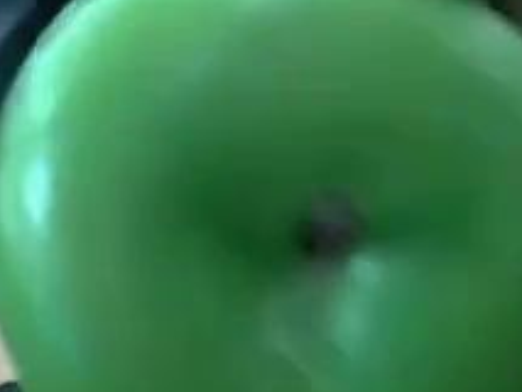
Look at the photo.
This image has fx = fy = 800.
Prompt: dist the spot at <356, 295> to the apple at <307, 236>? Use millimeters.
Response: 8

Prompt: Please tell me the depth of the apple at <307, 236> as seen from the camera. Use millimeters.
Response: 87

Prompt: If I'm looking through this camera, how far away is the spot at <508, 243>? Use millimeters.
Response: 85

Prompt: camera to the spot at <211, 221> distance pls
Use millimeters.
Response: 86

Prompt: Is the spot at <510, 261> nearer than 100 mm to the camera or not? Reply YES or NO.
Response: YES

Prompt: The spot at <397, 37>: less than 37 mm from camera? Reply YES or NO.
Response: NO

